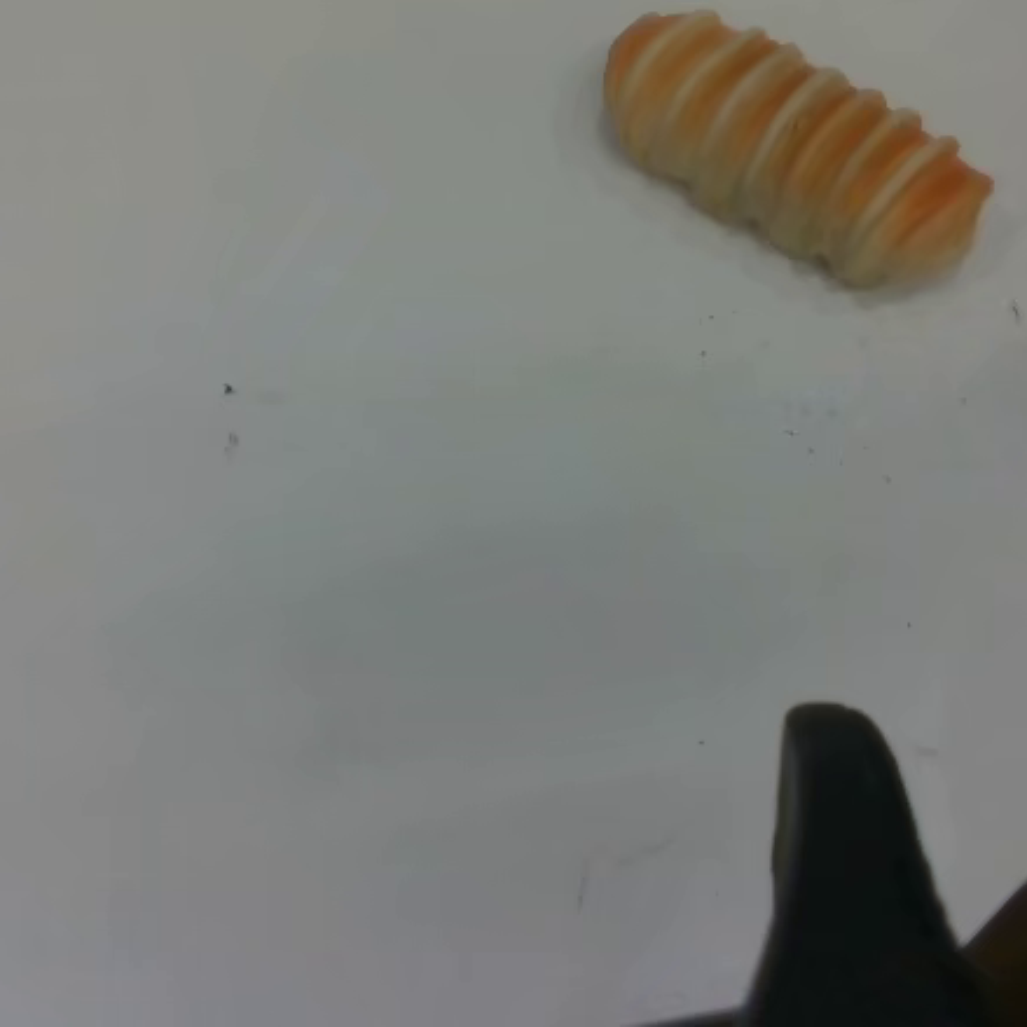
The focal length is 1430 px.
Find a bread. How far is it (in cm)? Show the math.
Pixel: (787, 150)
Opposite edges: (611, 52), (968, 249)
Apparent size = √((968 - 611)² + (249 - 52)²) = 408 px
True size ≈ 14.4 cm
Distance = focal length · true size / apparent size = 1430 · 14.4 / 408 = 50.5 cm
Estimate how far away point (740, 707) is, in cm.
43.5
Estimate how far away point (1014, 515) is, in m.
0.460
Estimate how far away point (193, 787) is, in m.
0.430
